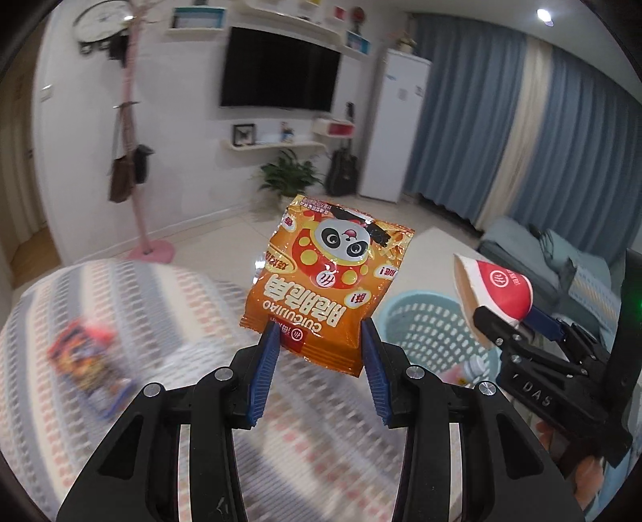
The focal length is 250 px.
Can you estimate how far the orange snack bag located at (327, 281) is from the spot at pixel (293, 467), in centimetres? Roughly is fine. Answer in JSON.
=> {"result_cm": 16}
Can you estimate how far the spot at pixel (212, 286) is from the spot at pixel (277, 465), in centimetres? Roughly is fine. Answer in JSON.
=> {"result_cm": 21}
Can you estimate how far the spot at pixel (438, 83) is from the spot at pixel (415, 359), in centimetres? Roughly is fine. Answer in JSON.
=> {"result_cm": 280}
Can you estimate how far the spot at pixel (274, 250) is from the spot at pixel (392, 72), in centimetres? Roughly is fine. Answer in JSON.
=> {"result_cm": 260}
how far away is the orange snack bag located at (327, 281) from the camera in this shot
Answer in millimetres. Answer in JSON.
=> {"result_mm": 133}
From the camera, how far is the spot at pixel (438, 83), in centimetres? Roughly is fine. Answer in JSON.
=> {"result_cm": 193}
